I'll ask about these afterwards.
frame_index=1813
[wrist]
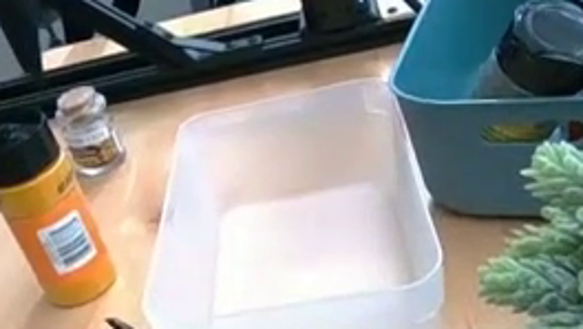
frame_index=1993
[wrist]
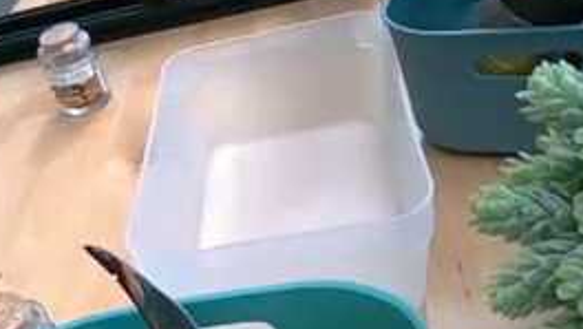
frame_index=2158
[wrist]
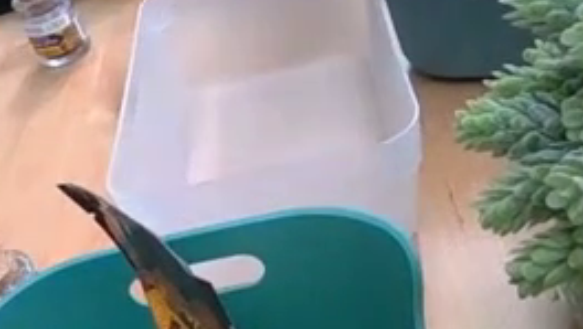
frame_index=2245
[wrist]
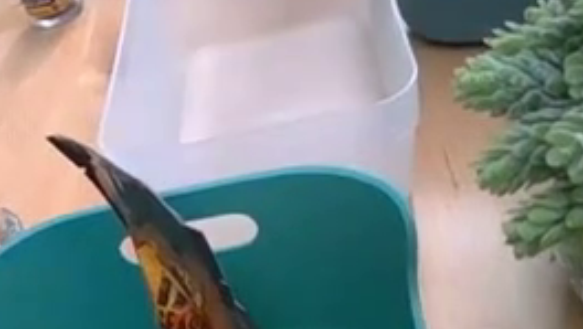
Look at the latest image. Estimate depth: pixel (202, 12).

approx. 17.3 inches

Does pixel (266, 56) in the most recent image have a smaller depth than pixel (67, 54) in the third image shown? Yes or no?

yes

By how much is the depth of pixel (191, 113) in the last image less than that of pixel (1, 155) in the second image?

4.3 inches

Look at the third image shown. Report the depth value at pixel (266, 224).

approx. 9.1 inches

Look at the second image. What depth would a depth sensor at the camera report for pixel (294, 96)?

approx. 17.4 inches

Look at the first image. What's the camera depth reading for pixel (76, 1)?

approx. 23.8 inches

